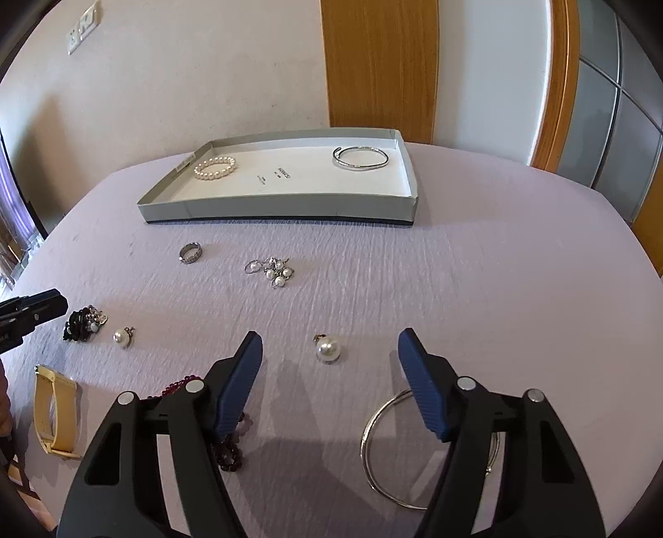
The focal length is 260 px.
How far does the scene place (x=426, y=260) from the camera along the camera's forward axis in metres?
0.180

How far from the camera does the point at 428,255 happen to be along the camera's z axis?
0.601ft

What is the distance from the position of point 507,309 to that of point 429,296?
6.0 cm

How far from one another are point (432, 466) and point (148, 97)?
2.176ft

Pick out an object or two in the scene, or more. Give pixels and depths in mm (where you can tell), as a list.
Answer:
- pearl bracelet (216, 169)
- lilac tablecloth (477, 290): 158 mm
- pearl earring (328, 349): 137 mm
- silver ring (191, 253)
- pale wall (187, 75): 305 mm
- grey tray (286, 205): 207 mm

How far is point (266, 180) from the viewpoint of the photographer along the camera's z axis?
0.276m

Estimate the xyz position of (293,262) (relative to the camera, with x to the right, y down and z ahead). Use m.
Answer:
(-0.027, -0.006, 0.186)

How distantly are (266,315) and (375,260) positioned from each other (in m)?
0.085

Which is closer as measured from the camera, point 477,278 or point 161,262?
point 477,278

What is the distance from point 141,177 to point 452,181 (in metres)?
0.513

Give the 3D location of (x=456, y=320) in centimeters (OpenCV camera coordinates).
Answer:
(7.9, 3.1, 14.4)

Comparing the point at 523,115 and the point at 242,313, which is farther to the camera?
the point at 523,115

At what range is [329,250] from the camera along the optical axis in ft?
0.629

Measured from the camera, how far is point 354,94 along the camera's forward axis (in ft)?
1.016

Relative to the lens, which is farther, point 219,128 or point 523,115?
point 219,128

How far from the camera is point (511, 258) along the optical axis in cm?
17.5

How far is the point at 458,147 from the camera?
0.345 metres

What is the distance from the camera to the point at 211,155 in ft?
1.162
